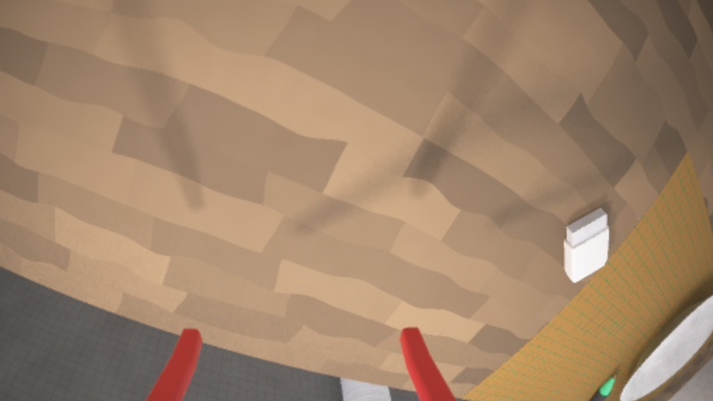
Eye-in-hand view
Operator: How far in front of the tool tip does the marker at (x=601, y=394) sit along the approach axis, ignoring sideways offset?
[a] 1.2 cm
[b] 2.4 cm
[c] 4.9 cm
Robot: [c] 4.9 cm
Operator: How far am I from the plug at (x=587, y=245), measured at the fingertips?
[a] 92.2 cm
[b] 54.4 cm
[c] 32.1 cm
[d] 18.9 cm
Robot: [d] 18.9 cm
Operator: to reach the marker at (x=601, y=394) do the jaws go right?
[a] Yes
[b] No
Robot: [a] Yes
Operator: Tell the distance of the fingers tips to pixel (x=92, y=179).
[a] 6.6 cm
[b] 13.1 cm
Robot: [b] 13.1 cm
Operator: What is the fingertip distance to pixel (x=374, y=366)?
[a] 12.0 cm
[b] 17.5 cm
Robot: [a] 12.0 cm
